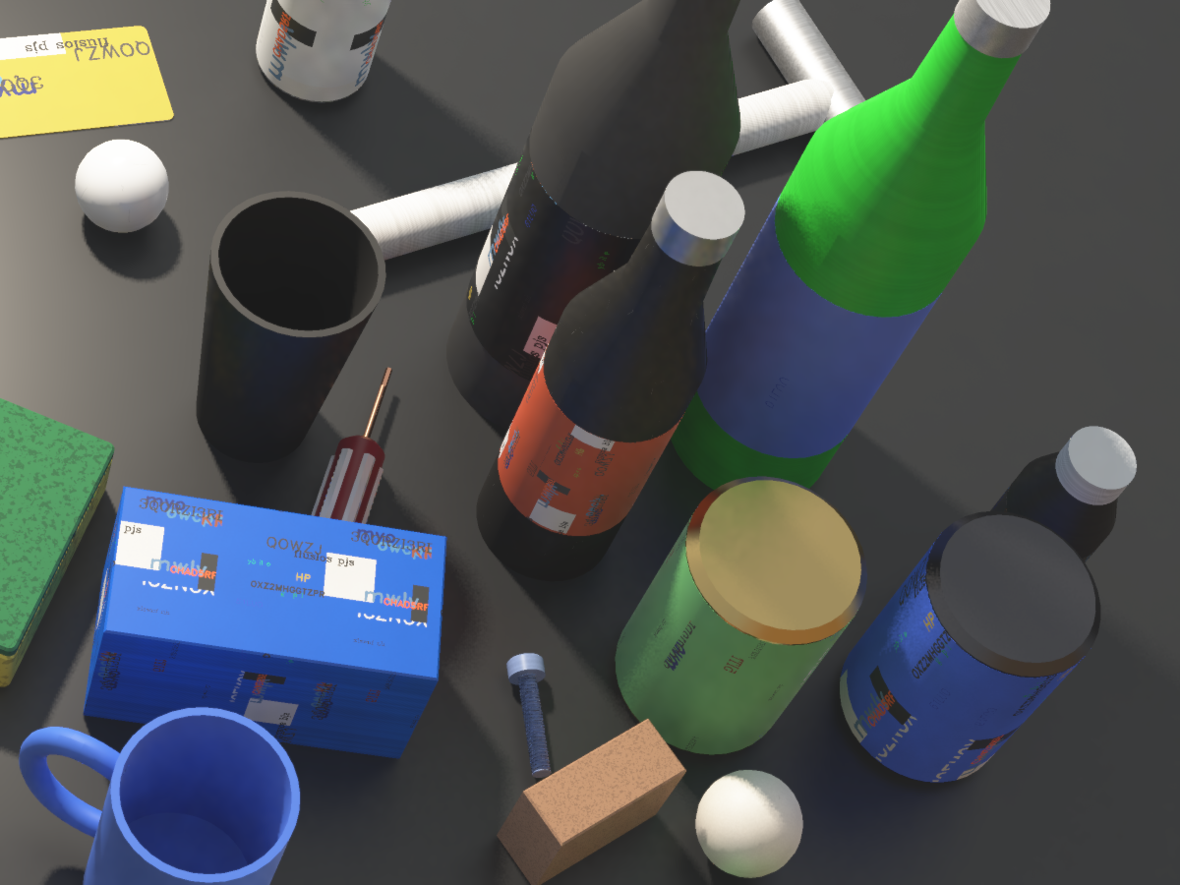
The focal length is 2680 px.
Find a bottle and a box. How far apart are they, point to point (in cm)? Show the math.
Bottle: pixel (610, 390), depth ≈ 101.2 cm
Box: pixel (267, 621), depth ≈ 100.3 cm
Difference across the image ≈ 15.5 cm
Depth difference = 101.2 - 100.3 = 0.9 cm
Distance = sqrt(difference across the image^2 + depth difference^2) = sqrt(15.5^2 + 0.9^2) = 15.5 cm
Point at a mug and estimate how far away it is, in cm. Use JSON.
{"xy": [176, 799], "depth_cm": 101.7}
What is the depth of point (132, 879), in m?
0.940
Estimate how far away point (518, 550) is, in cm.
111.5
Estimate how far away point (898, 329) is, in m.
1.070
